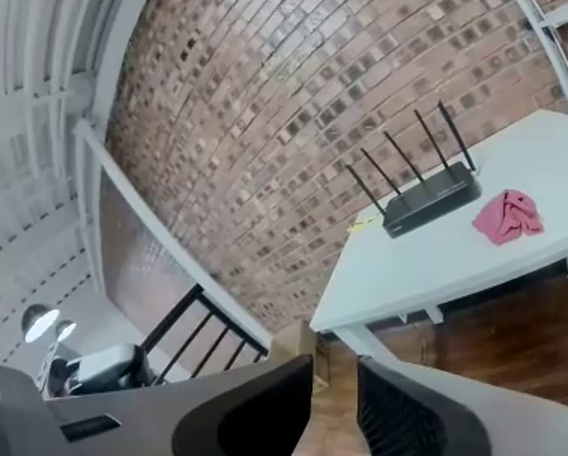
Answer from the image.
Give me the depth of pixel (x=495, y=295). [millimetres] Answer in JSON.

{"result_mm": 805}

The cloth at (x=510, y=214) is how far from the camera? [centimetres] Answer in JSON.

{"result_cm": 23.8}

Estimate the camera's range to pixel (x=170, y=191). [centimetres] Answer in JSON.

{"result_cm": 159.1}

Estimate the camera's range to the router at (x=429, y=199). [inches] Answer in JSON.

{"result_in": 18.5}

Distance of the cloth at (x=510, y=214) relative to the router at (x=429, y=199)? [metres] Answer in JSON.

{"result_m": 0.238}

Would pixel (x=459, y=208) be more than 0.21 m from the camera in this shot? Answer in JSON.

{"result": true}

